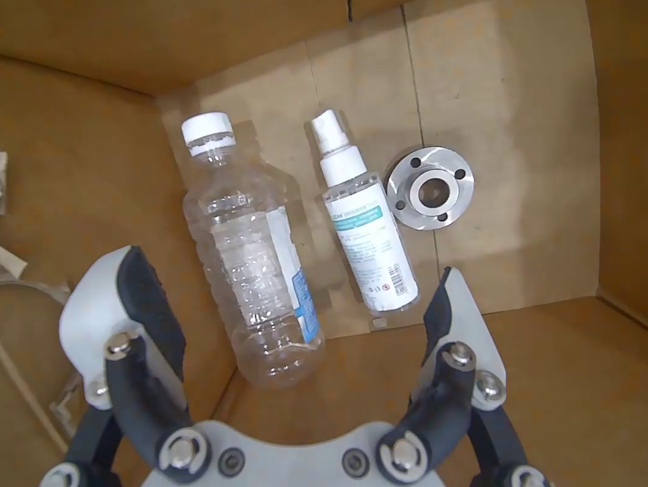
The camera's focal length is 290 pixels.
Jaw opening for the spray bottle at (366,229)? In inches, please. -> Looks like 1.4in.
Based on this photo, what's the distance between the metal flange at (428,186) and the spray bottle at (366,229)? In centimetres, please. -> Approximately 5.7cm.
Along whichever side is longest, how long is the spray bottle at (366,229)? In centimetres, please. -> close to 13.5cm
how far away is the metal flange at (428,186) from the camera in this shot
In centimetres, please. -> Looks like 19.8cm.
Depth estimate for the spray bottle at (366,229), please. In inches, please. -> The depth is 7.2in.
